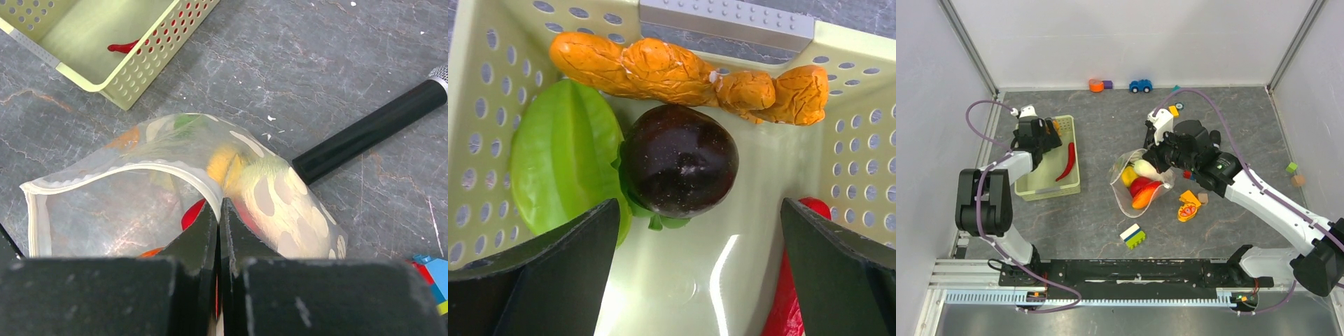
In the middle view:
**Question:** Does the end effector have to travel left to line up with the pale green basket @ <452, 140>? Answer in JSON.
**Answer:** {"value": true}

